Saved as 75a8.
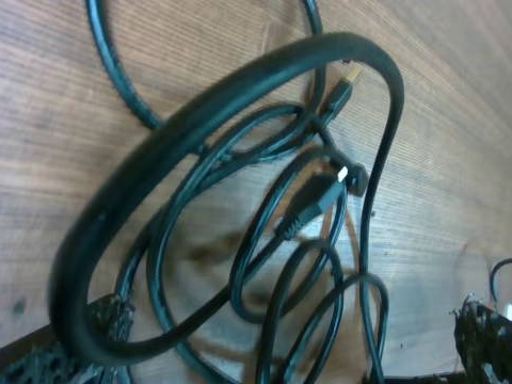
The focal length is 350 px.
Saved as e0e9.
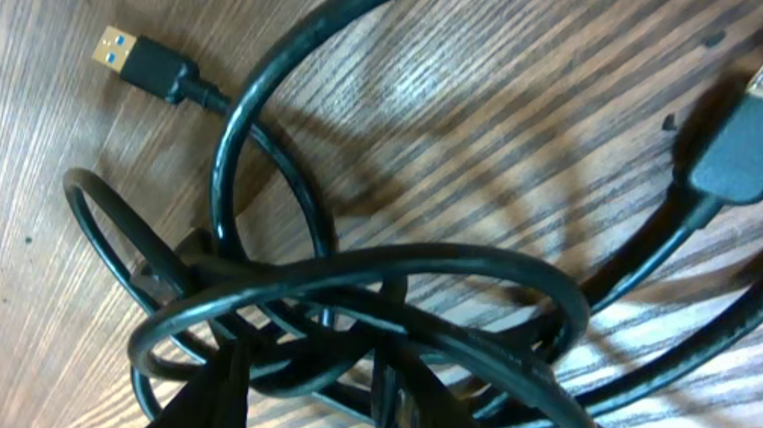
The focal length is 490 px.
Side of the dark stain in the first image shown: left.
